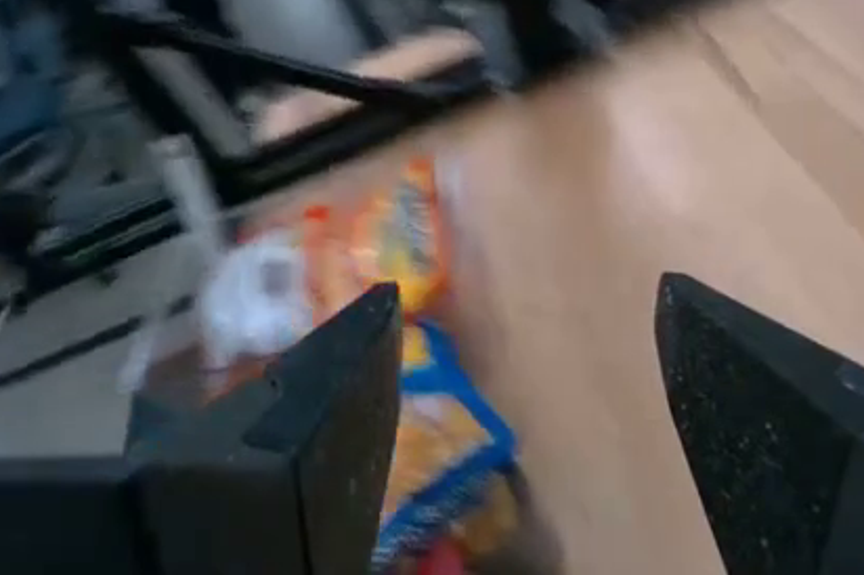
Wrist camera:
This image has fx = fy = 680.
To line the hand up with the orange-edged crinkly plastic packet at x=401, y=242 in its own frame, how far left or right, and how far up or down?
Shift 4.9 centimetres left and 12.5 centimetres down.
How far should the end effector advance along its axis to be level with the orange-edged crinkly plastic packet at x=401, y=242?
30.7 centimetres along the approach axis.
